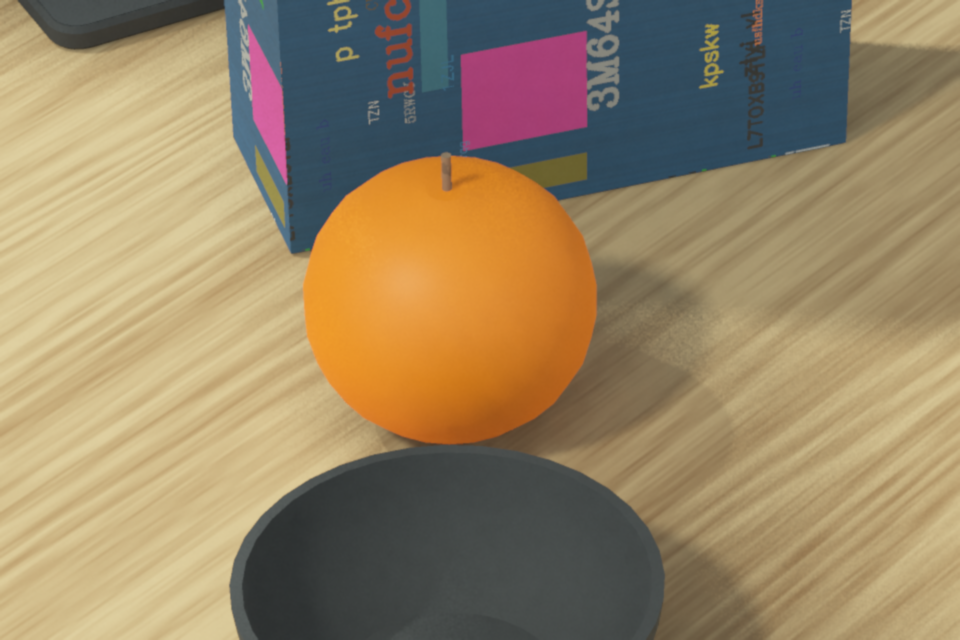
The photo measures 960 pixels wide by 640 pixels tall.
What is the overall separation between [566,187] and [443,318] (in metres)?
0.139

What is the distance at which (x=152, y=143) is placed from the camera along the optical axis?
1196 mm

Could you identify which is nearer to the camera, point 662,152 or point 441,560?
point 441,560

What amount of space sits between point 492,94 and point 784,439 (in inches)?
5.25

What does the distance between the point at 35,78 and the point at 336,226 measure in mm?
196

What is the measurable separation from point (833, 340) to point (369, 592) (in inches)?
6.54

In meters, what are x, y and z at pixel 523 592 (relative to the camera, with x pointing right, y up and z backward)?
(0.011, -0.067, -1.020)

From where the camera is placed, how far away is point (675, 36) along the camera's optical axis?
1148 mm

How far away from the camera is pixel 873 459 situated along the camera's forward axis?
3.522 feet

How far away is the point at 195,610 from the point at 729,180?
231mm

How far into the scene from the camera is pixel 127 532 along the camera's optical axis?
105.5cm

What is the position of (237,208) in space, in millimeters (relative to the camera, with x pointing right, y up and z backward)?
(-68, 31, -1169)

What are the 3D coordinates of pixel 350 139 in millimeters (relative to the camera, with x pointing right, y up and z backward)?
(-35, 49, -1134)

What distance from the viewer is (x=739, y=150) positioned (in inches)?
46.38

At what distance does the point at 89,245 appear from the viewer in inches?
45.51

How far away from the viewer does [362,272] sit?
1.044 m

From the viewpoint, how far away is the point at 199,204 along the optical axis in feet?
3.841

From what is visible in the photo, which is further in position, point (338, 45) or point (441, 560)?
point (338, 45)

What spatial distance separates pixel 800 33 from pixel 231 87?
162 mm

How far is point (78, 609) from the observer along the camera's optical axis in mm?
1031

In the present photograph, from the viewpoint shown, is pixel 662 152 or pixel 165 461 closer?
pixel 165 461
